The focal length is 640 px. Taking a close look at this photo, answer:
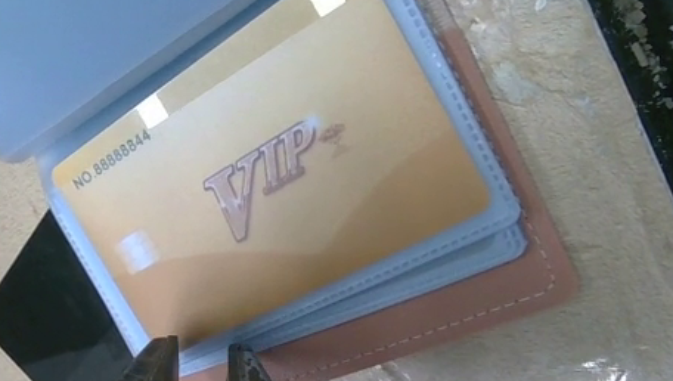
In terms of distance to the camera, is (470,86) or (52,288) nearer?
(470,86)

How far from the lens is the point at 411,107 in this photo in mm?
123

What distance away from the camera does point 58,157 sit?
0.145 metres

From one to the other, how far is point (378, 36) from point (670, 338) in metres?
0.082

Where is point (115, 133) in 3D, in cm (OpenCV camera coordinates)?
(-4.9, -1.3, 13.8)

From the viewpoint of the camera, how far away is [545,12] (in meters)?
0.125

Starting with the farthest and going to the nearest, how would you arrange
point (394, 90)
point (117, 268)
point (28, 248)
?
point (28, 248)
point (117, 268)
point (394, 90)

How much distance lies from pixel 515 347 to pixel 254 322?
0.057 meters

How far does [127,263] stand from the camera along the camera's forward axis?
146mm

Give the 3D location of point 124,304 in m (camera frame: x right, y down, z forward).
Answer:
(-0.052, 0.028, 0.149)

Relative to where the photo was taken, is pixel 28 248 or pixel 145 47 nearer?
pixel 145 47

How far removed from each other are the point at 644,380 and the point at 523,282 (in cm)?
3.1

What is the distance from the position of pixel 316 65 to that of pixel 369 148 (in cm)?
1.9

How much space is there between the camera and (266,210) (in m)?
0.134

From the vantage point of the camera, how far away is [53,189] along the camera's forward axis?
0.479ft

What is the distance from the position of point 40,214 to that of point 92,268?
31 mm

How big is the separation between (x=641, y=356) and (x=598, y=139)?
0.045 m

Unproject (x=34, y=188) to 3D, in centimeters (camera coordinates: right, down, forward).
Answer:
(-8.3, -0.1, 16.5)

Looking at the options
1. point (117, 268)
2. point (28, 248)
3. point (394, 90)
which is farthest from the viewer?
point (28, 248)

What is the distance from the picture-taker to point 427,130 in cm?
12.4

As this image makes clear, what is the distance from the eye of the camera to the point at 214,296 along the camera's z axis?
0.142 meters

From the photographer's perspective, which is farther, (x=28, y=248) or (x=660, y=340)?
(x=28, y=248)

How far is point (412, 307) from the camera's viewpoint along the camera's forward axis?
13.8 cm
